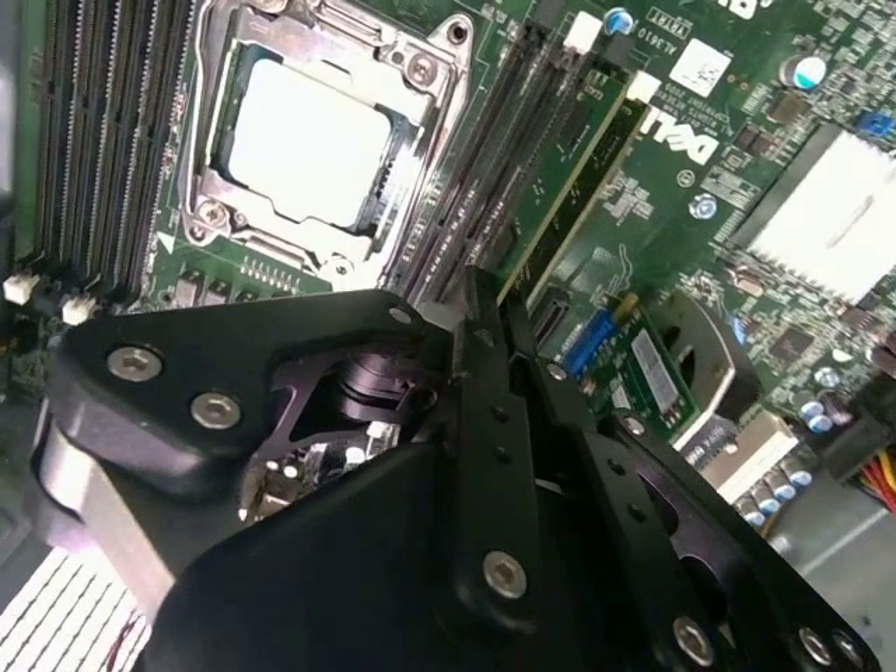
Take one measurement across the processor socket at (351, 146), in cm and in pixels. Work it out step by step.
True size ≈ 7.8 cm
Opposite edges: (191, 128), (440, 156)
Size in pixels = sqrt((440 - 191)^2 + (156 - 128)^2) = 251 px
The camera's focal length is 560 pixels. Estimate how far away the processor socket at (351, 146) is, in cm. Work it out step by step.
Depth = focal length * true size / size in pixels = 560 * 7.8 / 251 = 17.4 cm
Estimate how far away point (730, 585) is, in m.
0.092
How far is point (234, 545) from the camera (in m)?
0.060
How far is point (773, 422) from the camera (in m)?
0.210
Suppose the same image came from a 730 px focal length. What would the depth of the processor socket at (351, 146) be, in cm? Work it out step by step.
Depth = focal length * true size / size in pixels = 730 * 7.8 / 251 = 22.7 cm
